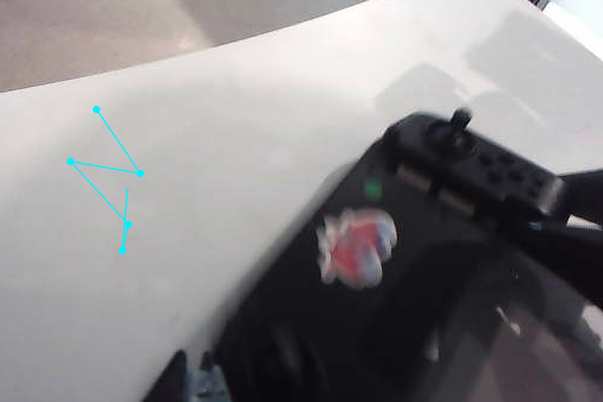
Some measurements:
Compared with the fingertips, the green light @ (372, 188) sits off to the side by 0.08m right.
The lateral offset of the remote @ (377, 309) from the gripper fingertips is 0.07m right.
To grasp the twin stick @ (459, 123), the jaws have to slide right.
